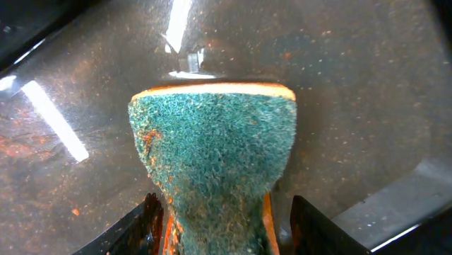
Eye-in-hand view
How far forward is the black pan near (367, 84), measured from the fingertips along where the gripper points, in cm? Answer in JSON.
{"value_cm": 3.4}

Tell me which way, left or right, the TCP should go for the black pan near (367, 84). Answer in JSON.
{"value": "right"}

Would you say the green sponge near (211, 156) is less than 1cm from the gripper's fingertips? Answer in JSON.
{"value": false}

